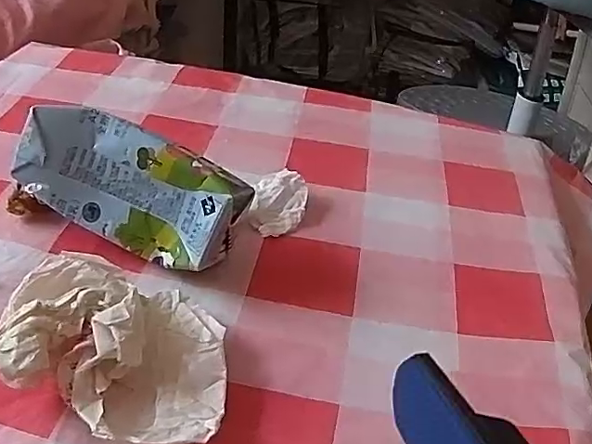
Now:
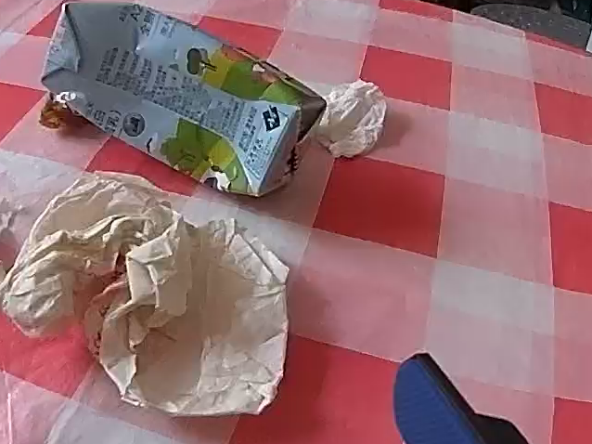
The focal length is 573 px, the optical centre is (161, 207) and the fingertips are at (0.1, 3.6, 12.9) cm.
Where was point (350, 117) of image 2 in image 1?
[277, 202]
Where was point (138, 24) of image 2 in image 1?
[95, 126]
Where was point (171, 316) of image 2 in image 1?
[130, 367]
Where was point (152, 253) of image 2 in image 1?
[113, 316]
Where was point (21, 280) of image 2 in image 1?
[5, 340]
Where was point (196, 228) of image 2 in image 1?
[147, 298]
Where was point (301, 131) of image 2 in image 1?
[233, 215]
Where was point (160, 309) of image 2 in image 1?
[120, 362]
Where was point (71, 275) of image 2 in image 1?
[46, 336]
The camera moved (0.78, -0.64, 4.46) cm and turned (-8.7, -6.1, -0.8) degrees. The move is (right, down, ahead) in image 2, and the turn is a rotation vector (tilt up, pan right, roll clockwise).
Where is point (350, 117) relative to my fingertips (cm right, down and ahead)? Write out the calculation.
Same point in image 1: (277, 202)
Lens distortion: small
Without the rotation = (277, 202) rotated by (8.7, 6.1, 0.8) degrees = (345, 115)
Parallax in x = 345 − 350 = -5 px, too small to triangulate
Depth by eye ≈ 27.6 cm
Right of the camera ≈ 9.6 cm
Down from the camera ≈ -4.5 cm
From the fingertips = (right, down, depth) − fingertips = (9.6, -4.5, 27.6) − (0.1, 3.6, 12.9) = (9.5, -8.1, 14.7) cm
If I closed now, would that point be between the fingertips? no
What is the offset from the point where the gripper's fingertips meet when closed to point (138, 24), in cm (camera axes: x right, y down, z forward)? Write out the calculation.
Same point in image 1: (95, 126)
Lens distortion: small
Without the rotation = (95, 126) rotated by (8.7, 6.1, 0.8) degrees = (157, 35)
Parallax in x = 157 − 138 = 19 px
Pixels from centre = 157 − 161 = -4 px
Depth = (focal length × move right − pixels from centre × move ahead) ÷ parallax = (573 × 0.78 − (-4) × 4.46) ÷ 19 = (446.94 − (-17.84)) ÷ 19 = 464.78 ÷ 19 = 24.5 cm
Right of the camera ≈ -1.0 cm
Down from the camera ≈ -8.1 cm
From the fingertips = (right, down, depth) − fingertips = (-1.0, -8.1, 24.5) − (0.1, 3.6, 12.9) = (-1.1, -11.7, 11.6) cm
If I closed now, would that point be between the fingertips? no
